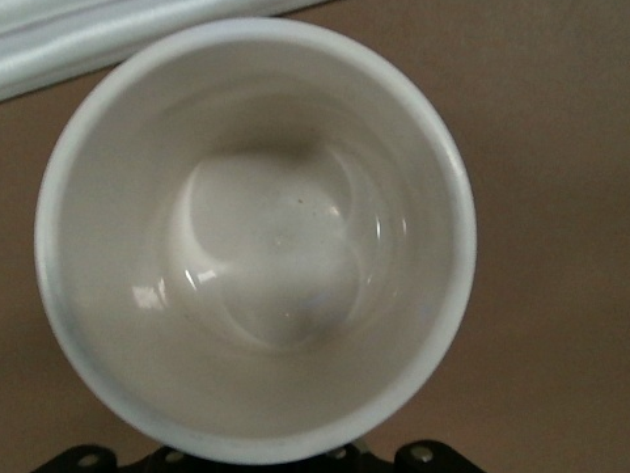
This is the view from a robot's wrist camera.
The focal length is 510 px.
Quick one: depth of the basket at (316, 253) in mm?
not in the image

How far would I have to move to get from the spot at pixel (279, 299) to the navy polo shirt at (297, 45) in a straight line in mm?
can't see any navy polo shirt

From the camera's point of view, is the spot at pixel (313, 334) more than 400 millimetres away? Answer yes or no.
no

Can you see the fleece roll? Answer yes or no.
no

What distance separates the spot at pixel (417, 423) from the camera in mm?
228

